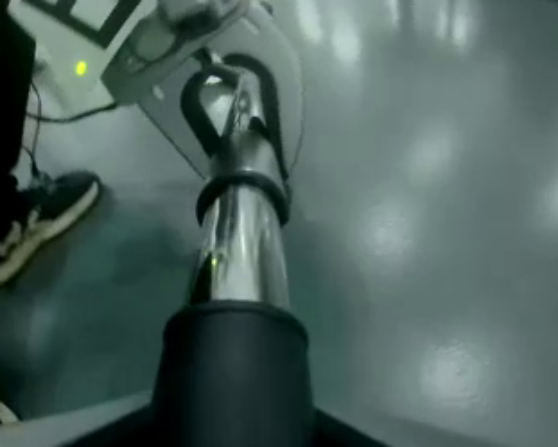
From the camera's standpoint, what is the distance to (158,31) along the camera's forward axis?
0.13 meters

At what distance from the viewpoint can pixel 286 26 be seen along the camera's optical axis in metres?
0.77

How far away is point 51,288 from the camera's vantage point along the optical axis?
363 millimetres

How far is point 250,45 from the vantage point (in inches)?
6.27

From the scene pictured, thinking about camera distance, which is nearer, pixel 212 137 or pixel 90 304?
pixel 212 137

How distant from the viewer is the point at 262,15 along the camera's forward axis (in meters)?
0.15

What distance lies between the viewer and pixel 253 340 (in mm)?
85

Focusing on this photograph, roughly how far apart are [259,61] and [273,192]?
9.4 cm

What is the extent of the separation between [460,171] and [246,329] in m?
0.38

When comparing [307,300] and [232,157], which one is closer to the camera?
[232,157]

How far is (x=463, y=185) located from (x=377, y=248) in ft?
0.51

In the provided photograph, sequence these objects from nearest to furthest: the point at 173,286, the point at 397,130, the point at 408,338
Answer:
the point at 408,338 → the point at 173,286 → the point at 397,130

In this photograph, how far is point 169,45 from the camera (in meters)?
0.14

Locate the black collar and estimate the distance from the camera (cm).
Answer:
[234, 419], 6.7 cm

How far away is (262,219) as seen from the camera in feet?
0.41

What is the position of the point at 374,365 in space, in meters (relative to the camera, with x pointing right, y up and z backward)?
(0.096, -0.135, -0.239)

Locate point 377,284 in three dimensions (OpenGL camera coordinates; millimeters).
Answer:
(107, -64, -283)

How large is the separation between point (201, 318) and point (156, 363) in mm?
245
